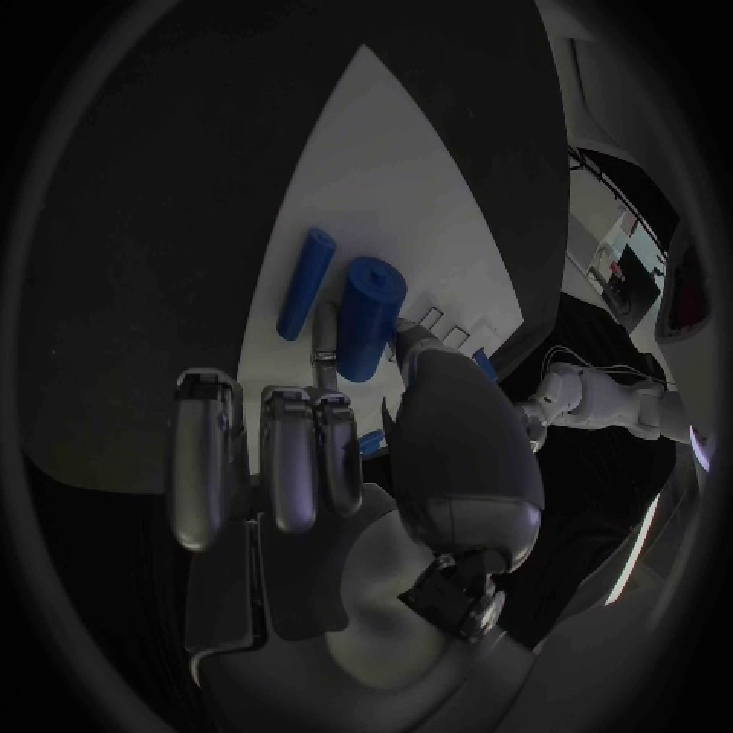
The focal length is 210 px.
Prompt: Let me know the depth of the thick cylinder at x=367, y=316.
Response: Roughly 0.098m.

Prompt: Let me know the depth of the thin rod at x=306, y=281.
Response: Roughly 0.089m.

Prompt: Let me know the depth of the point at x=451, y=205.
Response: Roughly 0.104m.

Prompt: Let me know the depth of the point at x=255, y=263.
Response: Roughly 0.089m.

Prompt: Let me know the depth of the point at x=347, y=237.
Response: Roughly 0.097m.

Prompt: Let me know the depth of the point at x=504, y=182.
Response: Roughly 0.103m.

